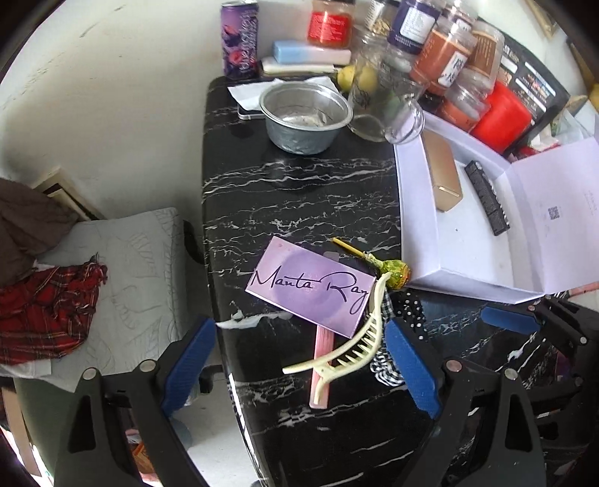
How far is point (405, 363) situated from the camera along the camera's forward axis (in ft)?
0.28

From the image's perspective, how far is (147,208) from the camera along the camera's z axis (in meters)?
0.59

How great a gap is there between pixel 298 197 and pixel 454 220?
0.20 metres

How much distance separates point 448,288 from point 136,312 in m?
0.57

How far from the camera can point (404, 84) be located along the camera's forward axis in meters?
0.17

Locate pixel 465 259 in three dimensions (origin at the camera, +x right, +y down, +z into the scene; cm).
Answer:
(20.2, 0.7, 22.3)

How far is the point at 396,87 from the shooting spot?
0.17 meters

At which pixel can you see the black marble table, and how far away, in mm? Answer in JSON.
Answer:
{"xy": [299, 187], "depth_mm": 228}

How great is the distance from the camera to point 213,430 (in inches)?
27.27

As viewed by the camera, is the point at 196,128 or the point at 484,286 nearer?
the point at 484,286

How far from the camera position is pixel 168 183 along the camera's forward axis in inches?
20.60

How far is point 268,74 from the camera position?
27.7 centimetres

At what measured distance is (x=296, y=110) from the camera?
0.25 m

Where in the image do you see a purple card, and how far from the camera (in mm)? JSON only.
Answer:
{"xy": [310, 290], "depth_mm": 168}

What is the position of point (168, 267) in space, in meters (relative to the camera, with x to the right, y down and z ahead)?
(-0.299, 0.033, 0.468)

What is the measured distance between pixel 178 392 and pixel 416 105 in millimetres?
290

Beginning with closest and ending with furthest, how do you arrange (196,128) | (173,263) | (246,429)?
(246,429), (196,128), (173,263)

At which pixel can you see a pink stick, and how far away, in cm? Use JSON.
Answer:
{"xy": [321, 346], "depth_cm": 16.8}

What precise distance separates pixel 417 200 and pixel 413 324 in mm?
119

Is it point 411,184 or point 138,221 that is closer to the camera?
point 411,184
